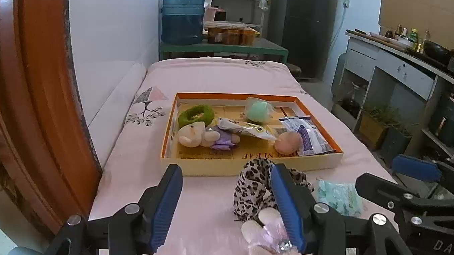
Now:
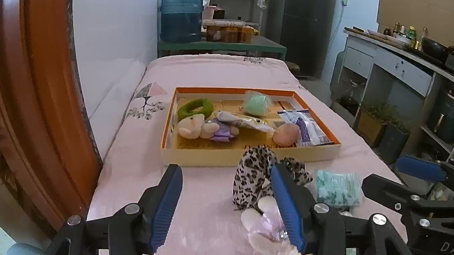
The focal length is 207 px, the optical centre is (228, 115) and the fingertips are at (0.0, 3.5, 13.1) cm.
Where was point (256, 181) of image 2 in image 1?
[257, 193]
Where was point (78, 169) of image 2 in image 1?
[76, 174]
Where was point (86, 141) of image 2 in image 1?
[85, 148]
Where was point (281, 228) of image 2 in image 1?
[281, 240]
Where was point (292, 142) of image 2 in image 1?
[294, 150]
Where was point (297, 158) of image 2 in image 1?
[299, 169]
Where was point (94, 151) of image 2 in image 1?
[94, 159]
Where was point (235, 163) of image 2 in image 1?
[235, 173]
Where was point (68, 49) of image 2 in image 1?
[65, 56]
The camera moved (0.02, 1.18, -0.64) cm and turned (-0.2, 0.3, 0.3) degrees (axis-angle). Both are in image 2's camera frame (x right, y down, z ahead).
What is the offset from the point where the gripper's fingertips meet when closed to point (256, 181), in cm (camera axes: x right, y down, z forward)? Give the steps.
In image 1: (257, 193)
Lens distortion: too large to triangulate
Depth ≈ 23.1 cm
Right of the camera ≈ 3.3 cm
Down from the camera ≈ 7.7 cm
Offset = (right, down, depth) − fingertips = (3.3, 7.7, 23.1) − (0.0, 3.5, 13.1) = (3.3, 4.2, 10.0) cm
Between the fingers? no
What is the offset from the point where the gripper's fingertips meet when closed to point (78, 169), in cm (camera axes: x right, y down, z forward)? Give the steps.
In image 1: (76, 174)
Lens distortion: too large to triangulate
Depth ≈ 22.2 cm
Right of the camera ≈ -20.6 cm
Down from the camera ≈ 7.5 cm
Offset = (right, down, depth) − fingertips = (-20.6, 7.5, 22.2) − (0.0, 3.5, 13.1) = (-20.6, 4.0, 9.1) cm
Between the fingers? no
